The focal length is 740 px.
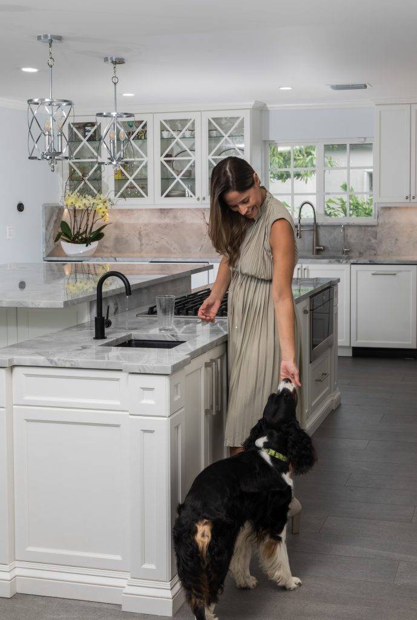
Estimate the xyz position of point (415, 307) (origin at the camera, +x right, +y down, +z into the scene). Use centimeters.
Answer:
(190, -2, 680)

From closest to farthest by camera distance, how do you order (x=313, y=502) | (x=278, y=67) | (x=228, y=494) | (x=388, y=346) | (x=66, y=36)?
(x=228, y=494) < (x=313, y=502) < (x=66, y=36) < (x=278, y=67) < (x=388, y=346)

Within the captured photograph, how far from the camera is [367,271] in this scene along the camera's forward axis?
6859mm

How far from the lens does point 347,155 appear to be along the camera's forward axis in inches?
293

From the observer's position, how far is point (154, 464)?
2447mm

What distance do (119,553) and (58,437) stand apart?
45 centimetres

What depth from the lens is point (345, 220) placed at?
749cm

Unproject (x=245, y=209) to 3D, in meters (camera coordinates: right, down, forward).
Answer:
(0.13, -0.36, 2.69)

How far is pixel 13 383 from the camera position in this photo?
2.56 metres

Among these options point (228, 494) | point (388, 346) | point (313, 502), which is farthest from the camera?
point (388, 346)

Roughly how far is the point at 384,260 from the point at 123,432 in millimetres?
4811

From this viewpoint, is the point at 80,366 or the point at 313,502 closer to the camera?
the point at 80,366

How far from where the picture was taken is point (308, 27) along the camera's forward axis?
4164 millimetres

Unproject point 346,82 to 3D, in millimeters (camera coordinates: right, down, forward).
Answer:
(1110, -1833, 5957)

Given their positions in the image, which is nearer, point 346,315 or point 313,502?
point 313,502

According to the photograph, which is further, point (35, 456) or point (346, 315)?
point (346, 315)

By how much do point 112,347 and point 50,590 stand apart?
88 cm

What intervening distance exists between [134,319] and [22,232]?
4119 millimetres

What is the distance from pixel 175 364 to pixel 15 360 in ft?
1.85

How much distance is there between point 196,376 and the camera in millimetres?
2719

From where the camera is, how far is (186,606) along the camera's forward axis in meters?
2.54

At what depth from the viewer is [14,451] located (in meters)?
2.60

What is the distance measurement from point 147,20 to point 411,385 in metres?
3.43
